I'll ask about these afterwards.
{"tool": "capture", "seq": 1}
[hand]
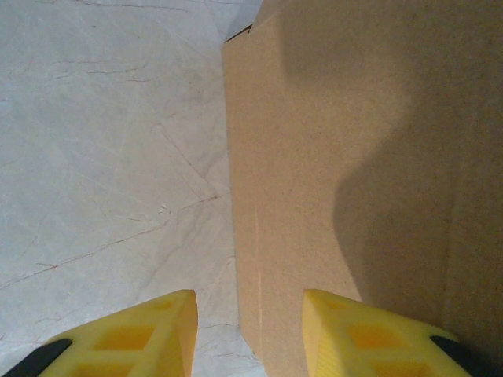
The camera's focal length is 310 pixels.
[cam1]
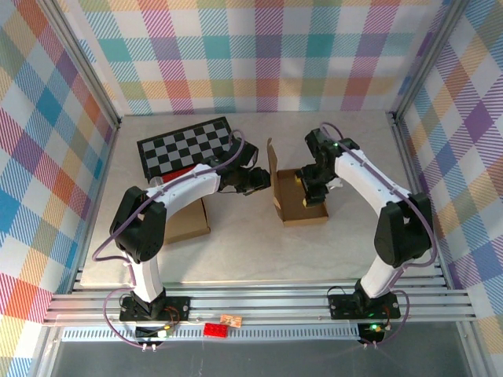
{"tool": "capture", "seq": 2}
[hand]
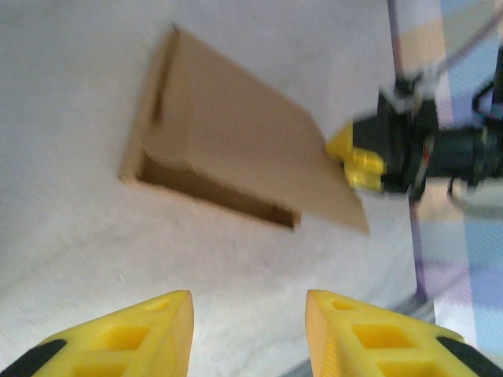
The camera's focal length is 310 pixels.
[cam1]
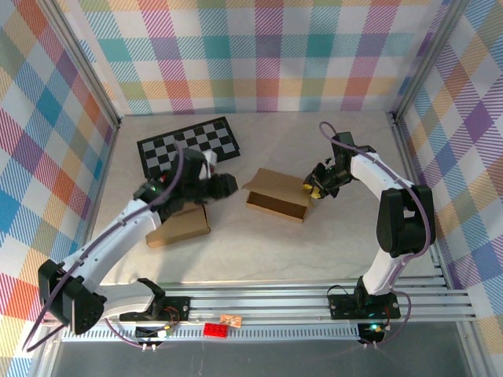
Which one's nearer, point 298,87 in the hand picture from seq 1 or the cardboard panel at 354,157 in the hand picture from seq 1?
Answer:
the cardboard panel at 354,157 in the hand picture from seq 1
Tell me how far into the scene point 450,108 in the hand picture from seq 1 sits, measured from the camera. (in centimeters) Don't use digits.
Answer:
six centimetres
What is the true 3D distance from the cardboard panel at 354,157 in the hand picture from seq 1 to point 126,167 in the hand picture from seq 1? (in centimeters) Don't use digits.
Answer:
twelve centimetres
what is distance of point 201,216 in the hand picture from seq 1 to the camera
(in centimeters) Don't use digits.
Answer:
twenty centimetres
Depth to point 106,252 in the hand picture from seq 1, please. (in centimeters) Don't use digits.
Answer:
seventeen centimetres
